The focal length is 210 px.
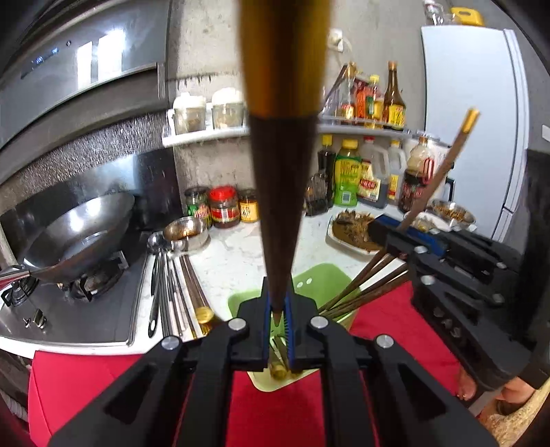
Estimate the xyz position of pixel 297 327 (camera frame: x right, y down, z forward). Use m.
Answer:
(0.009, 0.038, 0.078)

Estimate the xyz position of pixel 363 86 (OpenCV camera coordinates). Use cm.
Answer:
(29.5, -48.1, 53.8)

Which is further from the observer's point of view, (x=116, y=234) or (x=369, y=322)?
(x=116, y=234)

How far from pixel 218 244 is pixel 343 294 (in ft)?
1.312

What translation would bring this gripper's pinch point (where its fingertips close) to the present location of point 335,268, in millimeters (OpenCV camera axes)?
(77, 12, 125)

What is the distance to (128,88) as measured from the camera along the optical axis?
357 millimetres

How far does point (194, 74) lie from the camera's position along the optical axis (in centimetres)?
43.5

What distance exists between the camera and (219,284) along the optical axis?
426mm

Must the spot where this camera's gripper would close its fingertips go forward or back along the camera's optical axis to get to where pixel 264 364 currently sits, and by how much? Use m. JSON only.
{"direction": "back", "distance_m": 0.067}

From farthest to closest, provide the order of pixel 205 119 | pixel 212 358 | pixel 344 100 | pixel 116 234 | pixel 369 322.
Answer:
pixel 344 100, pixel 205 119, pixel 116 234, pixel 369 322, pixel 212 358

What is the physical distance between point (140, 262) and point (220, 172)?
0.347 metres

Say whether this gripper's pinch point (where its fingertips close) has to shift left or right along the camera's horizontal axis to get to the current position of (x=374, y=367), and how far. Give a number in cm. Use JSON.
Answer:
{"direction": "right", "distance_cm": 3.5}

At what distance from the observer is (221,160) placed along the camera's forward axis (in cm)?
59.2

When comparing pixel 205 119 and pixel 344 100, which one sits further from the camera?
pixel 344 100

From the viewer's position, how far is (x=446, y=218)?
0.571 m

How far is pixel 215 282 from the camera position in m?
0.430

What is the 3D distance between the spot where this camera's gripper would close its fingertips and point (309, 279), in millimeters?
148

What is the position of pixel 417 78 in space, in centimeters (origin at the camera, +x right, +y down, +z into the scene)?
(66.6, -71.5, 62.0)

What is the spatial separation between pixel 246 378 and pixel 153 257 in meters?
0.398

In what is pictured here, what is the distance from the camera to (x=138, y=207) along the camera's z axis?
555 mm

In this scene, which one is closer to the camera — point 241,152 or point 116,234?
point 116,234

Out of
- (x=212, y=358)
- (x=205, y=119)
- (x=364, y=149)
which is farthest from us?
(x=364, y=149)

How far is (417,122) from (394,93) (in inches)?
13.43

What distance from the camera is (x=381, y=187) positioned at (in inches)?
27.01

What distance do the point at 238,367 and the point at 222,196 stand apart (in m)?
0.555

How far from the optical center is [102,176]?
46.5cm

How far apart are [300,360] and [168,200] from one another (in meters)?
0.633
